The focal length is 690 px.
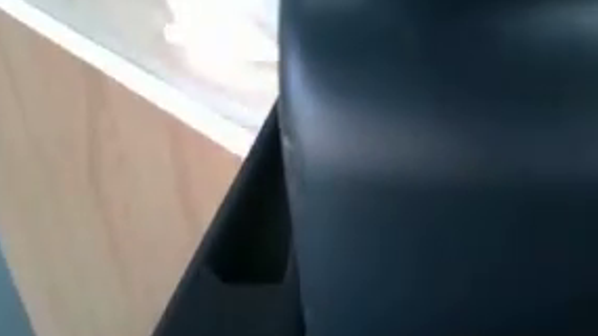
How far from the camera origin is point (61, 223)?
119.0cm

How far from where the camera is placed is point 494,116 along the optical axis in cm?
4.8

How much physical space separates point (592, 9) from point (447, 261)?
0.02 m

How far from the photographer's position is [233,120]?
40.1 cm

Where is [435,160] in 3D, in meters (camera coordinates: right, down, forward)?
(0.010, 0.000, 0.050)

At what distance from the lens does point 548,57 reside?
4.6 cm

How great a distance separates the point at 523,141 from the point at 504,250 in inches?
0.42

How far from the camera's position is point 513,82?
47 millimetres

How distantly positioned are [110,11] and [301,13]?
0.51 m

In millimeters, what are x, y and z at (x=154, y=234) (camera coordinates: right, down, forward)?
(-252, 116, 1309)

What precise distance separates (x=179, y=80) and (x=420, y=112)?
40.6 cm

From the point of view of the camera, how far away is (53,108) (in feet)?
3.55

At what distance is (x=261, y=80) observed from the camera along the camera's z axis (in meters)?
0.43

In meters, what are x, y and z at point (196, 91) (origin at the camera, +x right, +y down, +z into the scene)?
(-0.060, -0.047, 0.430)

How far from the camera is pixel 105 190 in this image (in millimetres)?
1204

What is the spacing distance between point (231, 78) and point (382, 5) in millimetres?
396

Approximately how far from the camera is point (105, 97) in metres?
1.11
